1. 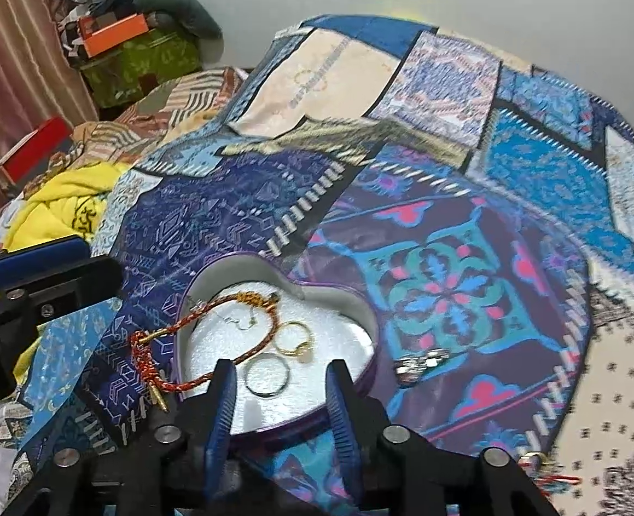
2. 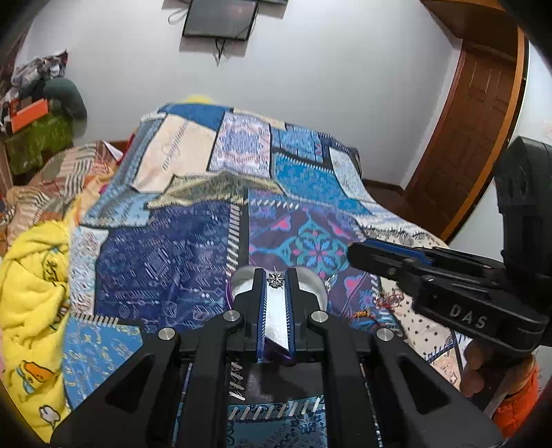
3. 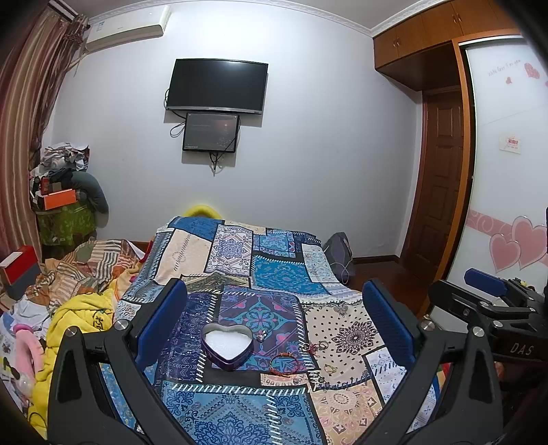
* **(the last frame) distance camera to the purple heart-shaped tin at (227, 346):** 32.6 cm
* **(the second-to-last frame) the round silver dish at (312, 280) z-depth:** 21.4 cm
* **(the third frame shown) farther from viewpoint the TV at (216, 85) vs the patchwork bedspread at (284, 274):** The TV
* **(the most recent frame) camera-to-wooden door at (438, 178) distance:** 158.0 cm
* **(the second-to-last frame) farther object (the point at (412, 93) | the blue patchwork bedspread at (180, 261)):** The point at (412, 93)
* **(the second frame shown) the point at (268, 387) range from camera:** 14.0 cm
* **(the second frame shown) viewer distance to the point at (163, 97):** 104.5 cm
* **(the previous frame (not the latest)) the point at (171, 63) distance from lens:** 90.5 cm
